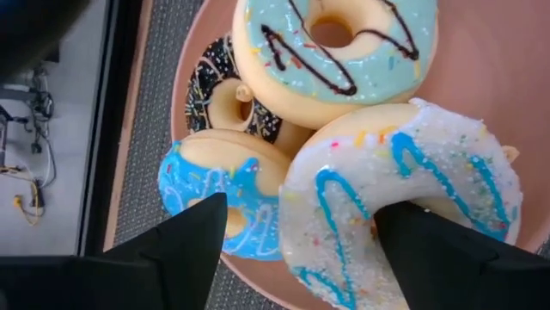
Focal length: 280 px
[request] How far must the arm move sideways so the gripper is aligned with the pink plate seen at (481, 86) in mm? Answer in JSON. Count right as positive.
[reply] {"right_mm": 70}
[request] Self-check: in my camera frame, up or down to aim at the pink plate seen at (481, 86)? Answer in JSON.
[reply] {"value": "up"}
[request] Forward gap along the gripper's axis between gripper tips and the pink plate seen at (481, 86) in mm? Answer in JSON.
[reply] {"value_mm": 15}
